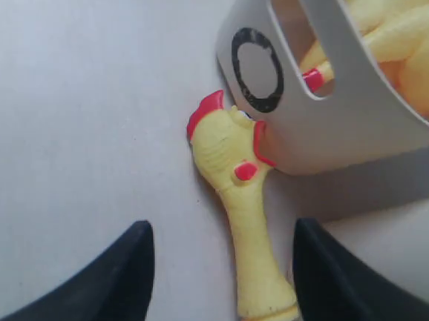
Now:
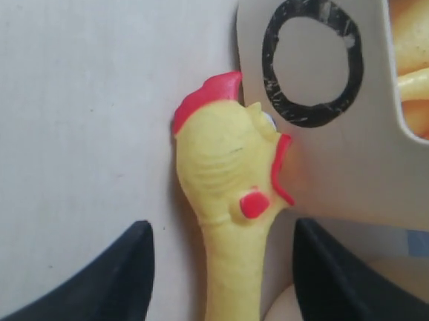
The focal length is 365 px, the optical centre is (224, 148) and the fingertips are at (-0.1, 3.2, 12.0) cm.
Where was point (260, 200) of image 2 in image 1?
[249, 167]
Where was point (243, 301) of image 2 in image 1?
[252, 233]
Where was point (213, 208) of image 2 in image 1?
[220, 180]
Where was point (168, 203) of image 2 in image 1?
[197, 184]
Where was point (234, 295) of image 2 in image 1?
[245, 230]
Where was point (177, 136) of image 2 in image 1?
[191, 141]
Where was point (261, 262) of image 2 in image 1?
[260, 205]
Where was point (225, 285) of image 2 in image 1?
[238, 225]
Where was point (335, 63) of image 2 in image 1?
[268, 66]
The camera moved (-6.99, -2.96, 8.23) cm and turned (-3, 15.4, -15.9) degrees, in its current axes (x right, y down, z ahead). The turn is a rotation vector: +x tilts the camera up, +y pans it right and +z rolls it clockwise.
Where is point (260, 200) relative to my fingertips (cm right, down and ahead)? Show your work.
Match in image 1: (249, 167)
Lens distortion: small
Without the rotation = (249, 167) rotated by (3, -15.4, 15.9) degrees = (148, 141)
Shift in x = 148 - 260 = -112 px
Pixels from centre = 148 - 224 = -76 px
Depth = (focal length · move right - pixels from centre · move ahead) / shift = (365 · (-6.99) - (-76) · 8.23) / (-112) = (-2551.35 - (-625.48)) / (-112) = -1925.87 / (-112) = 17.2 cm
Right of the camera = (x - centre x) · depth / focal length = (260 - 224) · 17.2 / 365 = 1.7 cm
Down from the camera = (y - centre y) · depth / focal length = (200 - 148) · 17.2 / 365 = 2.5 cm
Offset = (right, down, depth) - fingertips = (1.7, 2.5, 17.2) - (-0.1, 3.2, 12.0) = (1.8, -0.7, 5.2) cm
Would closing now pinch that exact spot? no
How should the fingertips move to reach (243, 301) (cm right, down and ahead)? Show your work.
Match in image 1: (252, 233)
Lens distortion: small
Without the rotation = (252, 233) rotated by (3, -15.4, 15.9) degrees = (132, 206)
Shift in x = 132 - 243 = -111 px
Pixels from centre = 132 - 224 = -92 px
Depth = (focal length · move right - pixels from centre · move ahead) / shift = (365 · (-6.99) - (-92) · 8.23) / (-111) = (-2551.35 - (-757.16)) / (-111) = -1794.19 / (-111) = 16.2 cm
Right of the camera = (x - centre x) · depth / focal length = (243 - 224) · 16.2 / 365 = 0.8 cm
Down from the camera = (y - centre y) · depth / focal length = (301 - 148) · 16.2 / 365 = 6.8 cm
Offset = (right, down, depth) - fingertips = (0.8, 6.8, 16.2) - (-0.1, 3.2, 12.0) = (0.9, 3.6, 4.2) cm
Would closing now pinch that exact spot? no
